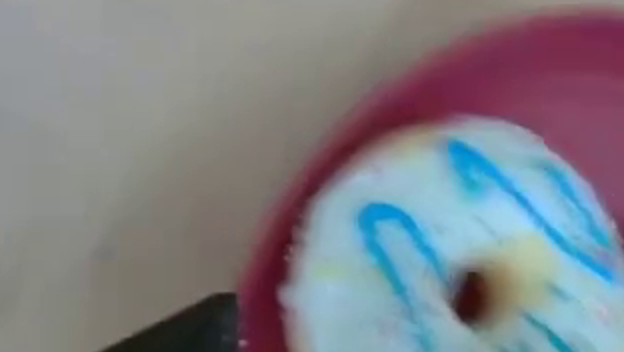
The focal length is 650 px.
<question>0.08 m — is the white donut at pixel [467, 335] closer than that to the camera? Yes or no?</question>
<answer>No.</answer>
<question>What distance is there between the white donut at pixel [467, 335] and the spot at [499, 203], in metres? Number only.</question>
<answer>0.028</answer>
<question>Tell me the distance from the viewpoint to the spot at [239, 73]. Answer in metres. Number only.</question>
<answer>0.161</answer>
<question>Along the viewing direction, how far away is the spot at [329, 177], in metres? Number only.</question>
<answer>0.155</answer>
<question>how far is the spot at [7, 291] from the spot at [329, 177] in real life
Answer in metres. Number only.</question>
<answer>0.077</answer>
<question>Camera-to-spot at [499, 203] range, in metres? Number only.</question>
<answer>0.134</answer>
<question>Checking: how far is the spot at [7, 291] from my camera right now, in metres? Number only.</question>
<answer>0.149</answer>
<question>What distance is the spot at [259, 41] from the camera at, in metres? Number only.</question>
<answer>0.162</answer>
